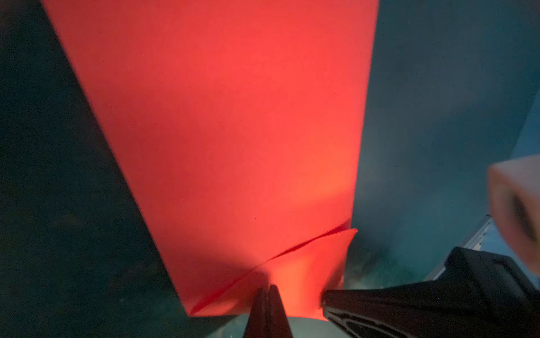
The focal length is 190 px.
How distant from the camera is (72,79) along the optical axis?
0.044 meters

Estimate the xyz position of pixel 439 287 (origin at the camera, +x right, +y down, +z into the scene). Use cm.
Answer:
(10.2, 6.3, 11.2)

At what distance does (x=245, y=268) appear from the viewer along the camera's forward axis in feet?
0.288

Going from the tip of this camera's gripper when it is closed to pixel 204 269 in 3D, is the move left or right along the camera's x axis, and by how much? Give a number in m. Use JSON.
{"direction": "left", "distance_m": 0.025}

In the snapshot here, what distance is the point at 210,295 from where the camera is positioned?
82mm

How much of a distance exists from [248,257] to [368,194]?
9.1cm

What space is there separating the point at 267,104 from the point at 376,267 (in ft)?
0.596

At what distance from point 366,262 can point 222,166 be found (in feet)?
0.504

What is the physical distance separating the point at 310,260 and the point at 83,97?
4.62 inches

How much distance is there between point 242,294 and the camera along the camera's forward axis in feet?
0.297

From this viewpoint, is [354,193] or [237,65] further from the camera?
[354,193]

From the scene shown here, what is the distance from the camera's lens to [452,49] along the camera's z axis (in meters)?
0.130

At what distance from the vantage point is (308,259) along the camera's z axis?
4.37 inches

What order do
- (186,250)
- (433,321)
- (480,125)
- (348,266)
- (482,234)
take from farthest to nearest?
(482,234)
(480,125)
(348,266)
(433,321)
(186,250)

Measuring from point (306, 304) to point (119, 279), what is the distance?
0.109 m

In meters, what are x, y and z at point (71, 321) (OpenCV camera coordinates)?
(-0.061, 0.043, 0.058)

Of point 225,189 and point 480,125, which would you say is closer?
point 225,189

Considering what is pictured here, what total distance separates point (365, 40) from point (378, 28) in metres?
0.011

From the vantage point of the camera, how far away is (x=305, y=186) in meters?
0.091

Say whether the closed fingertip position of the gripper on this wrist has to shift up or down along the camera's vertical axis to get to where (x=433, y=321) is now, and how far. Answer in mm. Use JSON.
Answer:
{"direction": "down", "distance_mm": 22}

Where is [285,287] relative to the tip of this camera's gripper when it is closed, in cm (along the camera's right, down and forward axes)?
(1.1, 1.0, 1.4)

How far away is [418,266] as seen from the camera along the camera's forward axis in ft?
0.814

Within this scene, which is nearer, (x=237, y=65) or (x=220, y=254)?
(x=237, y=65)

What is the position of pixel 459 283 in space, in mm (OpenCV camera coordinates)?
(114, 61, 112)

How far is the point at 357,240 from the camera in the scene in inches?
5.51

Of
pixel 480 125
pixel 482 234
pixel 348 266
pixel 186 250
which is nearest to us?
pixel 186 250

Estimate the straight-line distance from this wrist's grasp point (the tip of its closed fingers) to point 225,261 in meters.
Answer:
0.027
